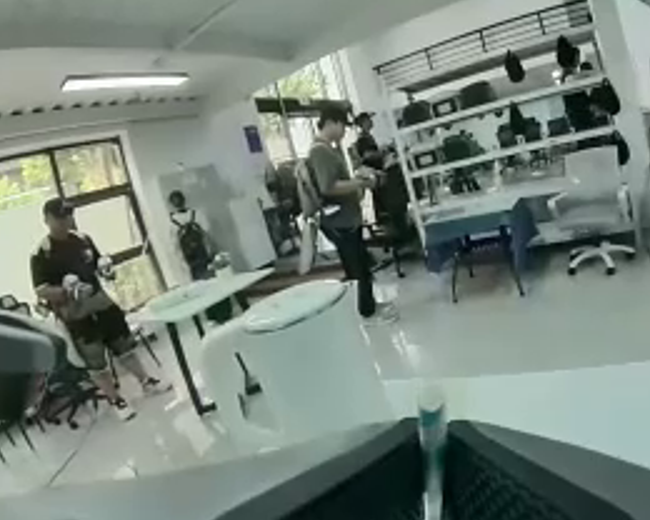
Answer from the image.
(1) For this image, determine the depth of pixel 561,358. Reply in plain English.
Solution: Estimated at 1.61 m.
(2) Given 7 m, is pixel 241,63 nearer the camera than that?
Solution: Yes.
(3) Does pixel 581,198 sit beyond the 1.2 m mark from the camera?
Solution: Yes.
